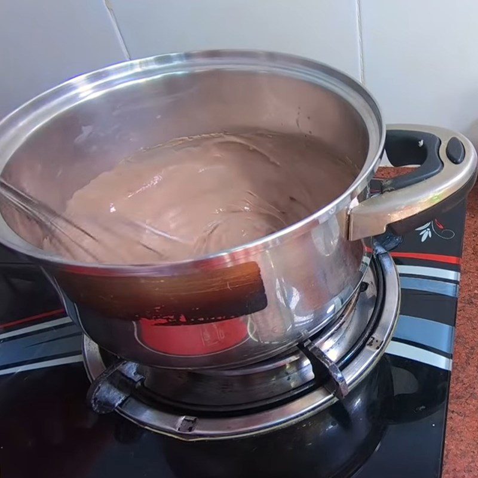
(1) How big is the metal trivet along its longest side, in cm? Return JSON.
Solution: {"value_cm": 21.5}
(2) Checking: how far is the metal trivet from my camera right now, in cm? Return JSON.
Solution: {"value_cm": 61.1}
